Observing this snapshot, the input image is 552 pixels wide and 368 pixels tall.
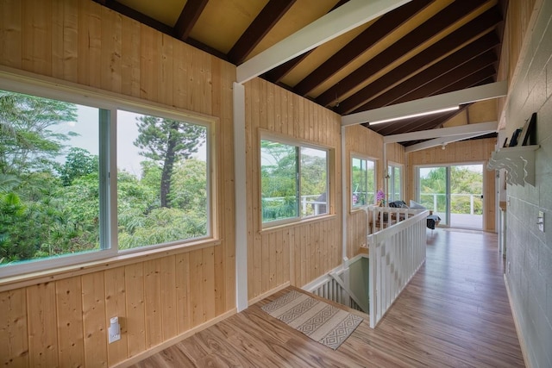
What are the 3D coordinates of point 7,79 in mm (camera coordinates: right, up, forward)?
(-1624, 631, 1432)

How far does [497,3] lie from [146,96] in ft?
11.9

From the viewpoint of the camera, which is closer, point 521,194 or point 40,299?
point 40,299

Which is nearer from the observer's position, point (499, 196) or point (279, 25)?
point (279, 25)

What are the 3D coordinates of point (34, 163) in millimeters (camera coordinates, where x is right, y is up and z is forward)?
(-1562, 134, 1534)

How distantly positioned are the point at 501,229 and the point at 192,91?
19.1 feet

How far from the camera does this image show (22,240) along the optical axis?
1.50 metres

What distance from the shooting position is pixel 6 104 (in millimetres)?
1458

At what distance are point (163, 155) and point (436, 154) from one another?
8.31 metres

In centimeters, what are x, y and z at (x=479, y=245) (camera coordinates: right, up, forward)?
(448, -135, 522)

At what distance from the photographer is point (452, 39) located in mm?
2828

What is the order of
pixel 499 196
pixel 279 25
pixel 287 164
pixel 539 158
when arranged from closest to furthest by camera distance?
1. pixel 539 158
2. pixel 279 25
3. pixel 287 164
4. pixel 499 196

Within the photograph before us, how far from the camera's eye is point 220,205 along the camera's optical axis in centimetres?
247

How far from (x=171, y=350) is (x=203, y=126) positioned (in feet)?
6.75

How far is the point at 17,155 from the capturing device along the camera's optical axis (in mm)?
1478

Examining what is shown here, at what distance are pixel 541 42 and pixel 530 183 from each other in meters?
0.83

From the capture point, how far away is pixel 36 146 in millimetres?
1542

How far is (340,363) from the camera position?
1.85 metres

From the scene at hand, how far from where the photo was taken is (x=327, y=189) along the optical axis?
4168 millimetres

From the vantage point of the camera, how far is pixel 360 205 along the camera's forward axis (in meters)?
5.25

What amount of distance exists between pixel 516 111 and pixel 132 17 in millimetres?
3435

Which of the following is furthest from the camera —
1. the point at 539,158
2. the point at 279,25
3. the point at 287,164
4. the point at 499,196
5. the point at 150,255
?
the point at 499,196

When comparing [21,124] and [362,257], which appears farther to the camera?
[362,257]
